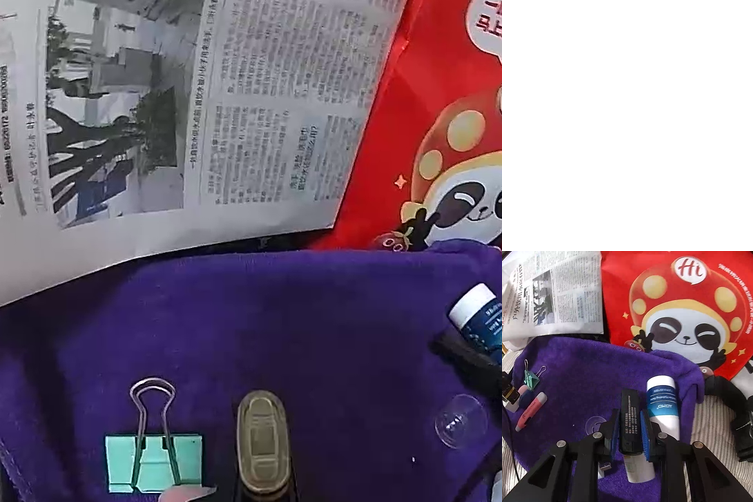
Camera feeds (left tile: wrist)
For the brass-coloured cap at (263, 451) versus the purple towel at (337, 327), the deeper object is the purple towel.
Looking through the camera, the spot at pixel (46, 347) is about eighteen centimetres away.
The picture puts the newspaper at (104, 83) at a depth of fifteen centimetres.
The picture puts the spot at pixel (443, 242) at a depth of twenty-seven centimetres.
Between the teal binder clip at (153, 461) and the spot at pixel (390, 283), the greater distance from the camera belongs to the spot at pixel (390, 283).
